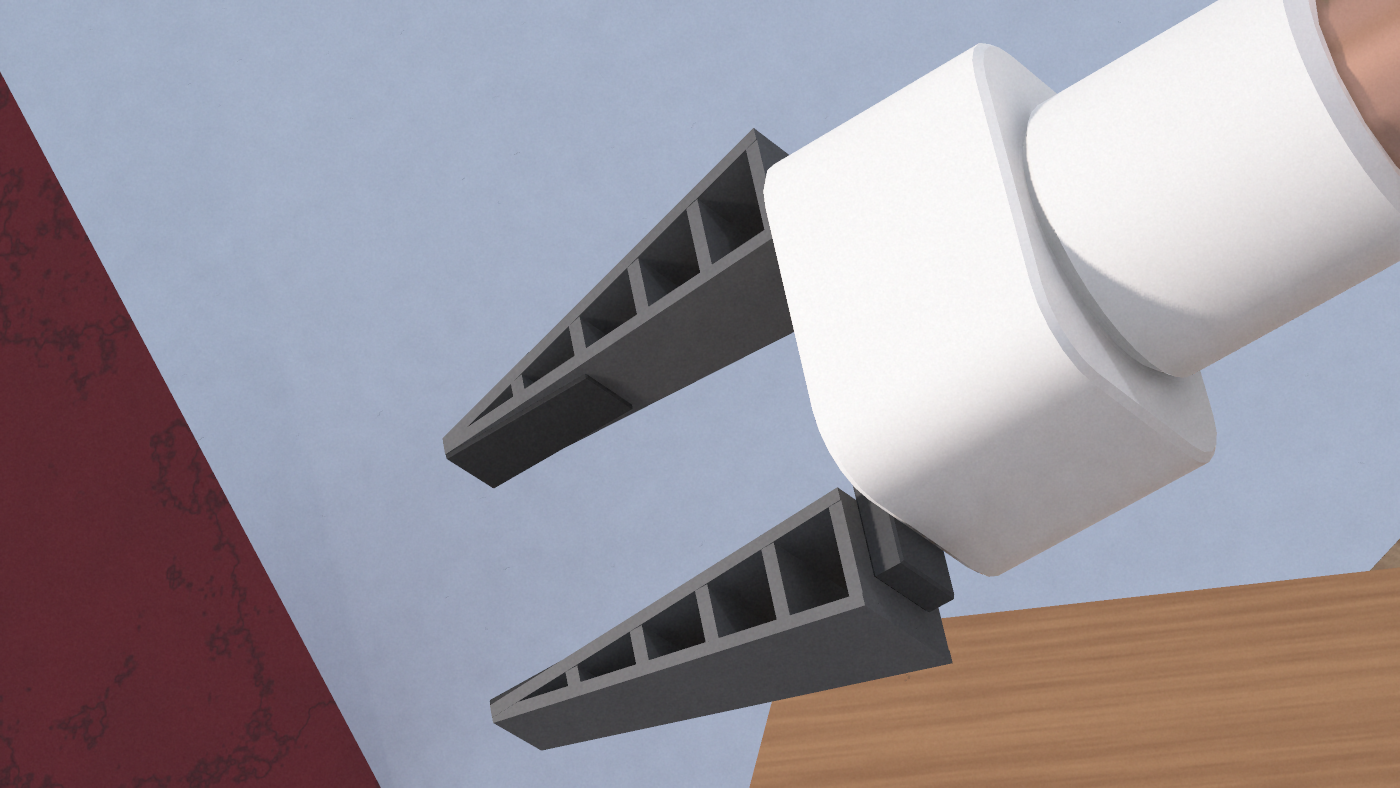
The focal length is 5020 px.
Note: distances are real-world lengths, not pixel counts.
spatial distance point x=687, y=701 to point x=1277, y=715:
0.39 m
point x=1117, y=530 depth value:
2.69 m
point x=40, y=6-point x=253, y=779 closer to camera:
Point x=253, y=779
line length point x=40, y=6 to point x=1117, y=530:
1.11 m
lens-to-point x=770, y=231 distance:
0.86 m
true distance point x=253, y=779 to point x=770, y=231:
1.79 m
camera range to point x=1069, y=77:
3.02 m
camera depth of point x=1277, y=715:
1.21 m
